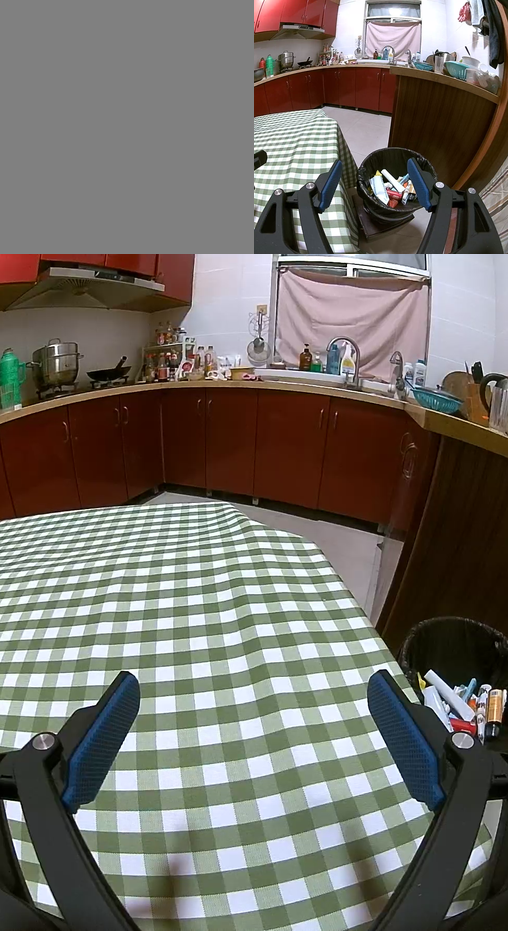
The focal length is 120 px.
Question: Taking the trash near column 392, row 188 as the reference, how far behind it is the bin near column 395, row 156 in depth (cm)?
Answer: Roughly 5.6 cm.

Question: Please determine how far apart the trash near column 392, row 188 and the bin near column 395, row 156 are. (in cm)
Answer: Roughly 10.8 cm.

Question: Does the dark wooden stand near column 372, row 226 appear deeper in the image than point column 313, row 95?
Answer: No.

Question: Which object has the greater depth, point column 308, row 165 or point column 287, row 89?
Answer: Point column 287, row 89.

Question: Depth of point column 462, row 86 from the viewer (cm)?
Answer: Roughly 41.2 cm.

